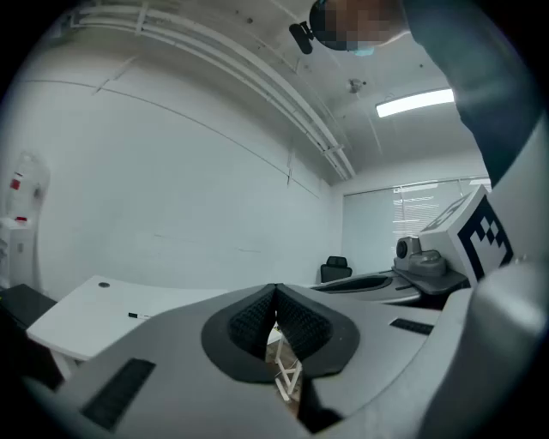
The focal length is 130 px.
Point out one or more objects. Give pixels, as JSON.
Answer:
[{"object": "desk", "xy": [94, 313]}, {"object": "pen", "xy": [136, 315]}]

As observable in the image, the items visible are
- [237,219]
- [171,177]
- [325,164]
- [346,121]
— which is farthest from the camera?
[325,164]

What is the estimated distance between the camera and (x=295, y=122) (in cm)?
140.6

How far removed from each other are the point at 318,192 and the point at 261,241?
1.507 meters

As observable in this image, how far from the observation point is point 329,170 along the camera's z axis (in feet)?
9.008

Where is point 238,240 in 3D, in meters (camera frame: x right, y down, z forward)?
(-0.340, 0.194, 1.207)

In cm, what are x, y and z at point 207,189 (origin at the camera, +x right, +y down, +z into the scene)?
(-58.6, -27.3, 103.9)

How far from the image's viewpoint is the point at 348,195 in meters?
2.354

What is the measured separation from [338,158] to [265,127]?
4.485 feet

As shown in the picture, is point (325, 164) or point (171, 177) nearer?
point (171, 177)

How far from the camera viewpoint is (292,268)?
1.665 metres

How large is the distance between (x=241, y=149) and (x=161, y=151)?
2.568 ft

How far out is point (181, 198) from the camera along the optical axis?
35.27 inches

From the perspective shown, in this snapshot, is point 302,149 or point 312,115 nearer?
point 312,115

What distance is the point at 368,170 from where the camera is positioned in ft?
7.108

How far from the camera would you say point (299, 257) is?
70.00 inches

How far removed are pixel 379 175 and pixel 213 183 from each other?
2.758 metres

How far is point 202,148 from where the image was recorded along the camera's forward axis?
101.1 centimetres
